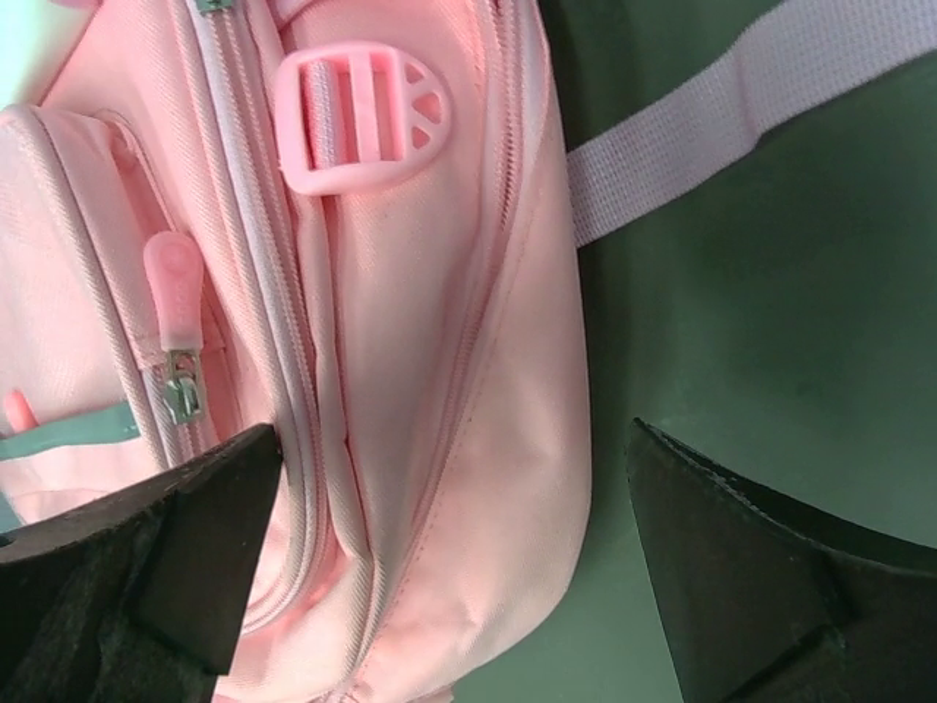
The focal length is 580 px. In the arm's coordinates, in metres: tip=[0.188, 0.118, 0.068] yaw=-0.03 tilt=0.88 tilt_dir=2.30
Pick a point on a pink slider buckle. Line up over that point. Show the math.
Pink slider buckle: at (362, 113)
Spot straight below the gripper: (456, 433)
Gap right in the image ≈ -0.010 m
Gap up in the image ≈ 0.077 m
Image right, in the arm's axes = (cos(yaw), sin(yaw)) = (cos(-0.03), sin(-0.03)) = (1.000, -0.030)
Image up, in the arm's axes = (-sin(yaw), cos(yaw)) = (0.030, 1.000)
Move = gap right × image right + gap up × image up = -0.010 × (1.000, -0.030) + 0.077 × (0.030, 1.000) = (-0.008, 0.077) m
Target = tip + move = (0.188, 0.118) + (-0.008, 0.077) = (0.180, 0.195) m
Length of the move = √((-0.008)² + 0.077²) = 0.077 m
Lined up to begin with (within 0.02 m)? 0.077 ≥ 0.02, so no
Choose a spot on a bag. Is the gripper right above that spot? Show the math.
Bag: at (369, 296)
Spot straight below the gripper: (456, 433)
Gap right in the image ≈ -0.009 m
Gap up in the image ≈ 0.038 m
Image right, in the arm's axes = (cos(yaw), sin(yaw)) = (cos(-0.03), sin(-0.03)) = (1.000, -0.030)
Image up, in the arm's axes = (-sin(yaw), cos(yaw)) = (0.030, 1.000)
Move = gap right × image right + gap up × image up = -0.009 × (1.000, -0.030) + 0.038 × (0.030, 1.000) = (-0.008, 0.038) m
Target = tip + move = (0.188, 0.118) + (-0.008, 0.038) = (0.180, 0.156) m
Length of the move = √((-0.008)² + 0.038²) = 0.039 m
Lined up (within 0.02 m)? 0.039 ≥ 0.02, so no
